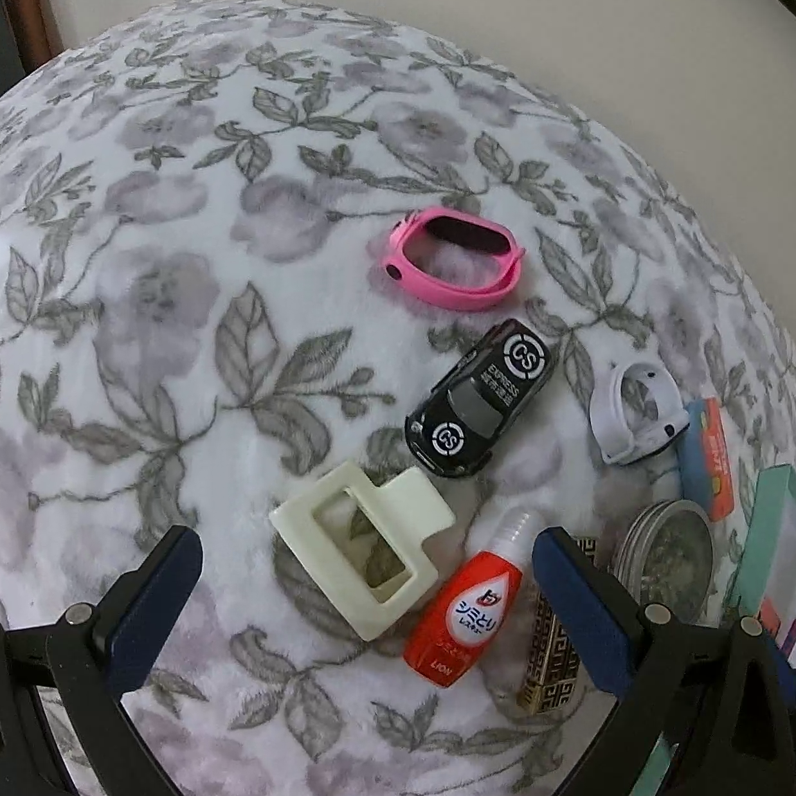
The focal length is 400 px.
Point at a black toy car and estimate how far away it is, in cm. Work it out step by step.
Location: (454, 429)
Opposite edges: (449, 372), (509, 425)
Size in the image = √((509 - 449)² + (425 - 372)²) = 80 px
Real size ≈ 3.0 cm
Distance = focal length · real size / size in the image = 400 · 3.0 / 80 = 15.0 cm
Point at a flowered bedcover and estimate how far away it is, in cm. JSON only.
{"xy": [128, 313], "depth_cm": 15.1}
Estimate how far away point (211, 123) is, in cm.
18.6
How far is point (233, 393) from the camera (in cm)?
15.0
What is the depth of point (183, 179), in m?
0.17
